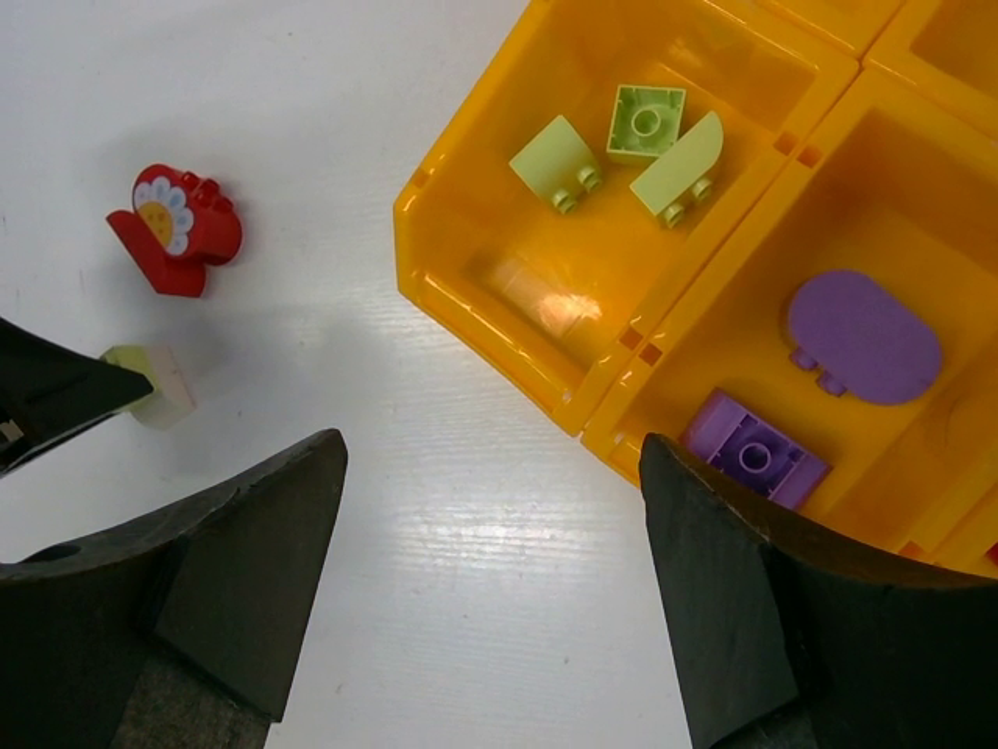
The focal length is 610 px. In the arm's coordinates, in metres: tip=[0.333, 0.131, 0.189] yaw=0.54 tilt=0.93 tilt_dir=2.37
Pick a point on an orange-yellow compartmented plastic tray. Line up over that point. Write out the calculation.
Orange-yellow compartmented plastic tray: pixel (549, 292)
Where the gripper would land: (593, 416)
Error right in the picture ≈ -0.033 m
Error up in the picture ≈ 0.060 m
Picture right, in the arm's axes = (cos(yaw), sin(yaw)) = (cos(0.54), sin(0.54)) = (0.858, 0.514)
Picture up, in the arm's axes = (-sin(yaw), cos(yaw)) = (-0.514, 0.858)
Move = error right · picture right + error up · picture up = -0.033 · (0.858, 0.514) + 0.060 · (-0.514, 0.858) = (-0.059, 0.035) m
Goal = tip + move = (0.333, 0.131) + (-0.059, 0.035) = (0.274, 0.166) m
Length of the move = √((-0.059)² + 0.035²) = 0.069 m
Lined up before the move (within 0.02 m)? 0.069 ≥ 0.02, so no
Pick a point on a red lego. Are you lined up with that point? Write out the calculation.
Red lego: pixel (181, 227)
Where the gripper would land: (593, 416)
Error right in the picture ≈ -0.245 m
Error up in the picture ≈ 0.105 m
Picture right, in the arm's axes = (cos(yaw), sin(yaw)) = (cos(0.54), sin(0.54)) = (0.858, 0.514)
Picture up, in the arm's axes = (-sin(yaw), cos(yaw)) = (-0.514, 0.858)
Move = error right · picture right + error up · picture up = -0.245 · (0.858, 0.514) + 0.105 · (-0.514, 0.858) = (-0.264, -0.036) m
Goal = tip + move = (0.333, 0.131) + (-0.264, -0.036) = (0.069, 0.095) m
Length of the move = √((-0.264)² + (-0.036)²) = 0.266 m
Lined up (within 0.02 m)? 0.266 ≥ 0.02, so no
